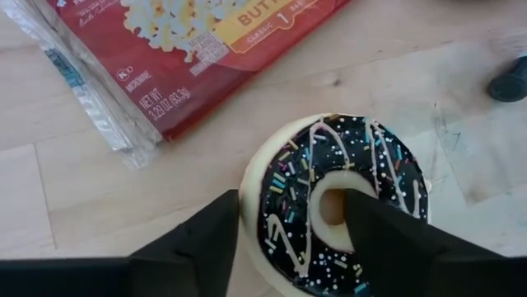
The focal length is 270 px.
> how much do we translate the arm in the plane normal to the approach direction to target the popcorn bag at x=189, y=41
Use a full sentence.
In the wrist camera view, aligning the jaws with the popcorn bag at x=189, y=41 takes a move of 4.5 centimetres left and 6.1 centimetres up.
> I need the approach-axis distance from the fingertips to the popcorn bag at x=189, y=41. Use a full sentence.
Along the tool axis, the popcorn bag at x=189, y=41 sits beyond the tool tip by 3.4 centimetres.
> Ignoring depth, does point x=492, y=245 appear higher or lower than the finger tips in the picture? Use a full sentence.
Point x=492, y=245 is lower in the picture.
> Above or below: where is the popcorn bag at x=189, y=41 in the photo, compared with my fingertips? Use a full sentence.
In the photo, the popcorn bag at x=189, y=41 is above the fingertips.
